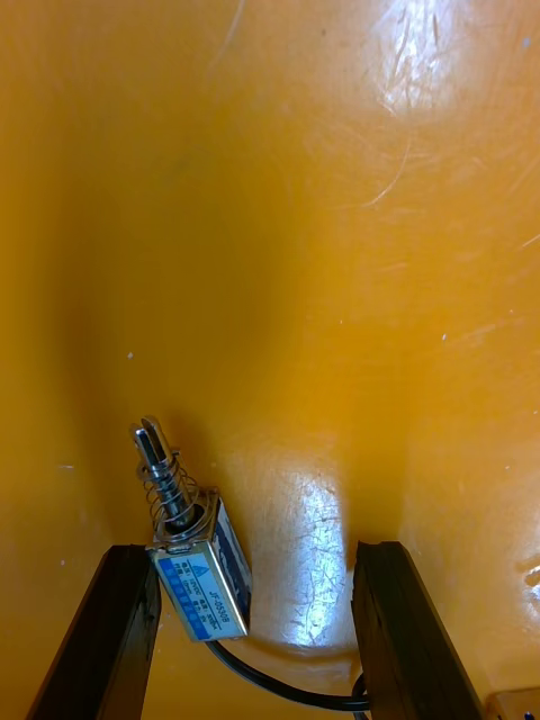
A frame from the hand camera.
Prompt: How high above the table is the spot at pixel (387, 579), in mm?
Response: 16 mm

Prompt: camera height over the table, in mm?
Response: 77 mm

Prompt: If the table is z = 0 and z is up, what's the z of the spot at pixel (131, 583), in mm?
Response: 16 mm

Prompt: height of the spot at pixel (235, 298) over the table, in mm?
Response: 0 mm

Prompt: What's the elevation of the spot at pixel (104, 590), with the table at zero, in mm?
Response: 18 mm

